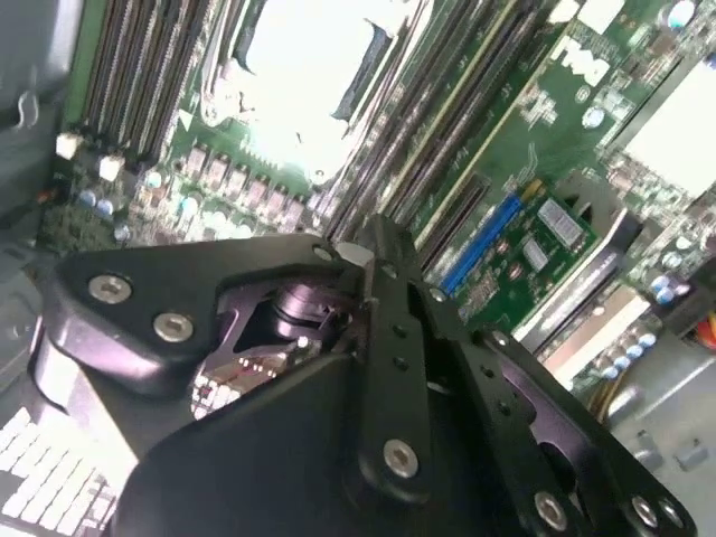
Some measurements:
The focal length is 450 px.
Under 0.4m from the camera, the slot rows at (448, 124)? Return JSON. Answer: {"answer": true}
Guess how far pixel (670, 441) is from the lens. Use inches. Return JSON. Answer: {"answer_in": 8.6}
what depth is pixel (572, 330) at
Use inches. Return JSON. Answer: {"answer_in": 9.7}
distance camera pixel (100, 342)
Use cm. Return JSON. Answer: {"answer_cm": 6.7}
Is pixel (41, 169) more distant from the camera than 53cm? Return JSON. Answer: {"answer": false}
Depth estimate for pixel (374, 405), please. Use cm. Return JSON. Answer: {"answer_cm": 7.2}
